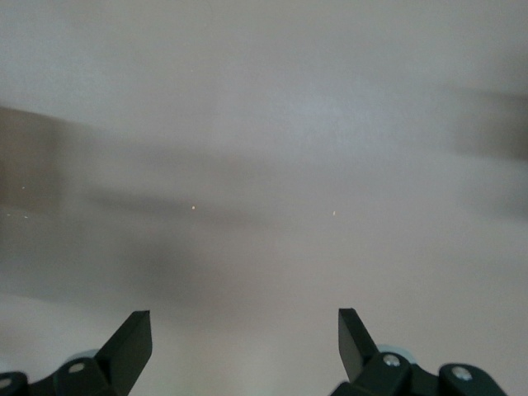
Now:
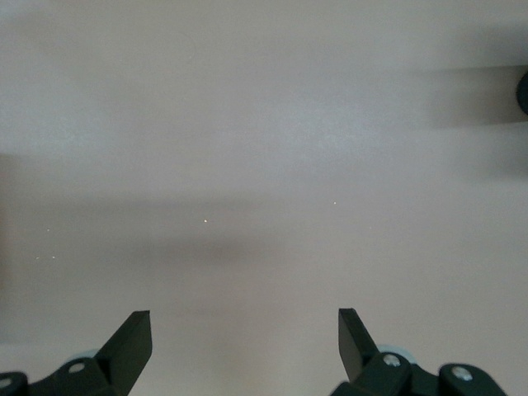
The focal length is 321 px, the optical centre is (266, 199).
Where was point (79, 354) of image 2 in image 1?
[42, 319]
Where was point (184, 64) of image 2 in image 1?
[197, 32]
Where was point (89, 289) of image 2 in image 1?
[60, 257]
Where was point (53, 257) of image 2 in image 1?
[25, 217]
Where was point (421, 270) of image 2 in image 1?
[409, 297]
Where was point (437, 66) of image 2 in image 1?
[475, 85]
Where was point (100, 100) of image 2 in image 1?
[97, 55]
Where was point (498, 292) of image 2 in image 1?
[483, 332]
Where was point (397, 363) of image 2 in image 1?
on the gripper
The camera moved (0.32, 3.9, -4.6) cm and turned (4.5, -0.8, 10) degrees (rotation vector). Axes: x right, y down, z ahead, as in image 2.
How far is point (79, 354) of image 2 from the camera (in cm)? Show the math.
In image 1: (42, 319)
Lens distortion: small
Without the rotation = (42, 319) rotated by (-4.5, 0.8, -10) degrees = (67, 386)
Parallax in y = 386 - 354 = 32 px
Pixels from centre = 386 - 199 = 187 px
Depth = (focal length · move down - pixels from centre · move ahead) / parallax = (321 · 3.9 - 187 · (-4.6)) / 32 = (1251.9 - (-860.2)) / 32 = 2112.1 / 32 = 66.0 cm
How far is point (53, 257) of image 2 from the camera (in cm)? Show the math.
In image 1: (25, 217)
Lens distortion: small
Without the rotation = (25, 217) rotated by (-4.5, 0.8, -10) degrees = (38, 283)
Parallax in y = 283 - 257 = 26 px
Pixels from centre = 283 - 199 = 84 px
Depth = (focal length · move down - pixels from centre · move ahead) / parallax = (321 · 3.9 - 84 · (-4.6)) / 26 = (1251.9 - (-386.4)) / 26 = 1638.3 / 26 = 63.0 cm
